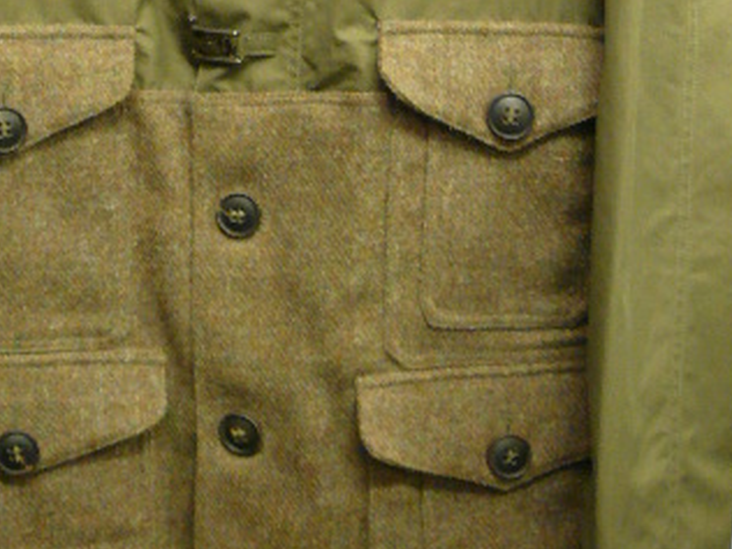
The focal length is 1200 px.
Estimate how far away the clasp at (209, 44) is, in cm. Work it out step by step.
Endpoints: (184, 41), (240, 41)
Real size ~ 3.4 cm
Size in the image = 240 - 184 = 56 px
Distance = focal length * real size / size in the image = 1200 * 3.4 / 56 = 72.9 cm
